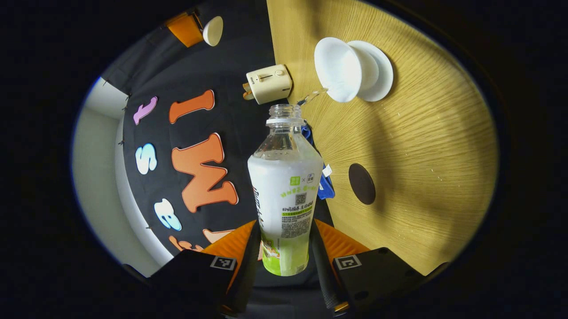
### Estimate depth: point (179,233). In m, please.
~0.539 metres

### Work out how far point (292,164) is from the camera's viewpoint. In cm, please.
~7.7 centimetres

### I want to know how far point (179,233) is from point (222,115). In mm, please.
~763 millimetres

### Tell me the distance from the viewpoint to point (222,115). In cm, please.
~54.4 centimetres

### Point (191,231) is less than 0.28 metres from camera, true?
no

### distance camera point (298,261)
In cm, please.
~10.9 centimetres

